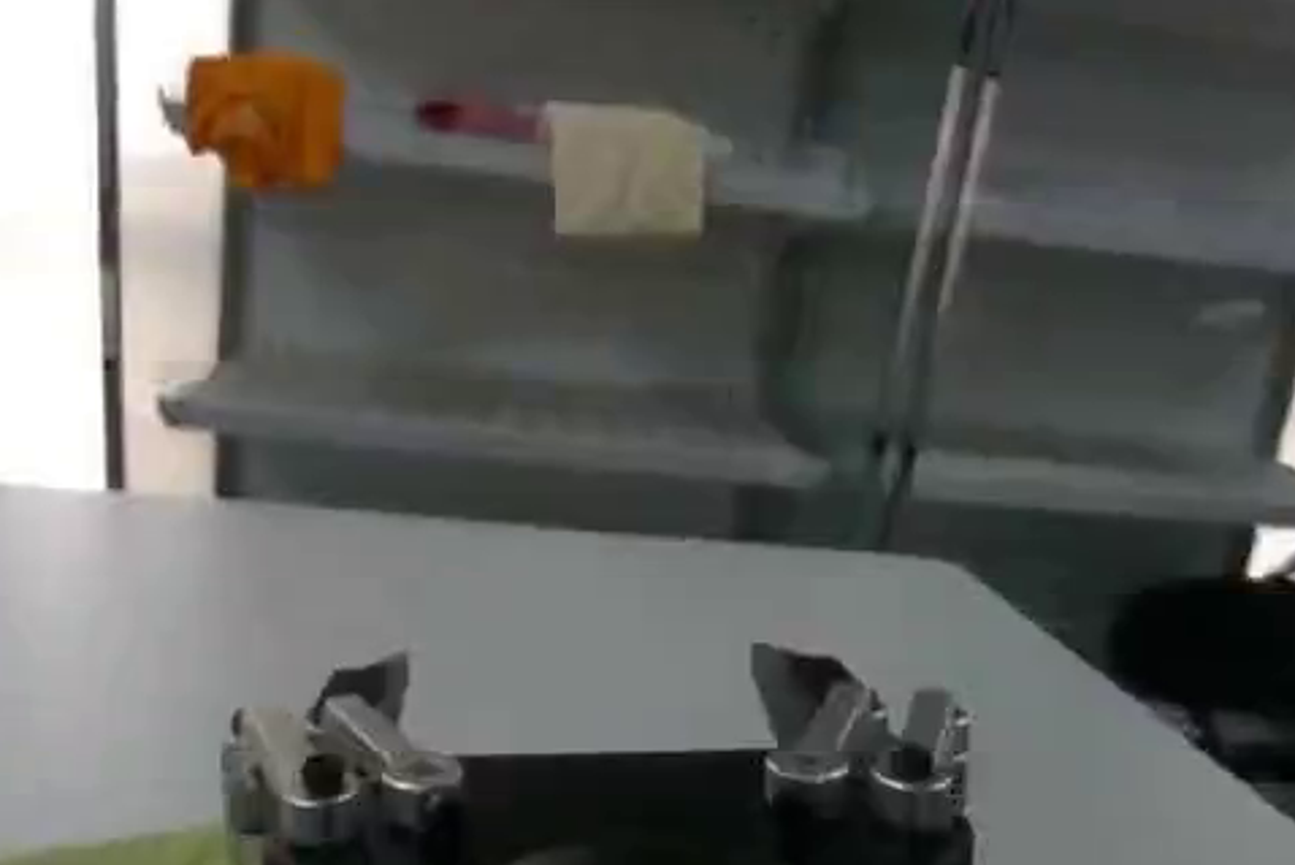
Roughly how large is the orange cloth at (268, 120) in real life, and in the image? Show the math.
Physical span ≈ 18.0 cm
Edge pixels: (188, 120), (342, 120)
Span in pixels = 342 - 188 = 154 px
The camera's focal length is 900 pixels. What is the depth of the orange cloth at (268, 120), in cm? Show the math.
Distance = focal length · physical span / span in pixels = 900 · 18.0 / 154 = 105.2 cm
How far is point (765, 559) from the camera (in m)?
0.665
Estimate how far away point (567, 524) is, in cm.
159.6
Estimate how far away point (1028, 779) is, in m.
0.425
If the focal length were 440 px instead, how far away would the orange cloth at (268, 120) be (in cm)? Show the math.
Distance = focal length · physical span / span in pixels = 440 · 18.0 / 154 = 51.4 cm
